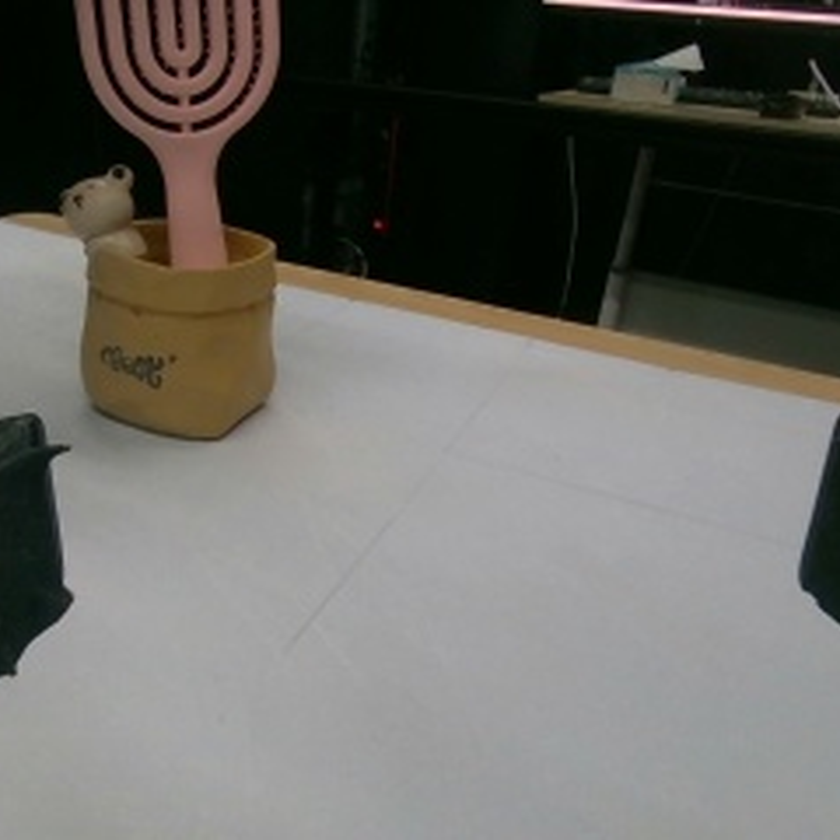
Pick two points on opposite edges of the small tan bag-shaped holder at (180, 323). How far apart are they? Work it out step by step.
Real span: about 7.7 cm
Edge pixels: (87, 322), (271, 338)
Span in the image = sqrt((271 - 87)^2 + (338 - 322)^2) = 185 px
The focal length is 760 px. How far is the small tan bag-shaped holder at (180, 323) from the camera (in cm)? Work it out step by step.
Distance from the camera = focal length * real span / span in the image = 760 * 7.7 / 185 = 31.6 cm
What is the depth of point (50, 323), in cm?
42.8
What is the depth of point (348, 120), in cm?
189.9
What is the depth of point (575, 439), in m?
0.343
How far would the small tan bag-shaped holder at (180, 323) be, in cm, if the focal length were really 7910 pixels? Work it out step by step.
Distance from the camera = focal length * real span / span in the image = 7910 * 7.7 / 185 = 329.2 cm
